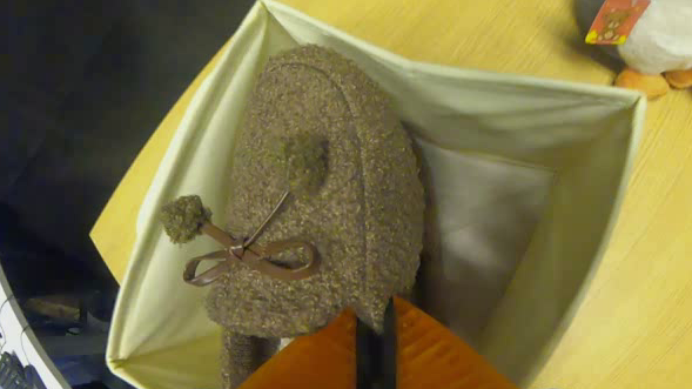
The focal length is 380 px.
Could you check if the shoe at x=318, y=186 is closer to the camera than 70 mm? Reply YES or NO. NO
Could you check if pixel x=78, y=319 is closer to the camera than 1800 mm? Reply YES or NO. YES
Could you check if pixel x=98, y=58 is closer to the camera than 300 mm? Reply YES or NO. NO
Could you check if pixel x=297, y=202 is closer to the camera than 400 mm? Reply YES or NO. YES
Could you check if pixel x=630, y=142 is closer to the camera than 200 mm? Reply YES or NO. YES
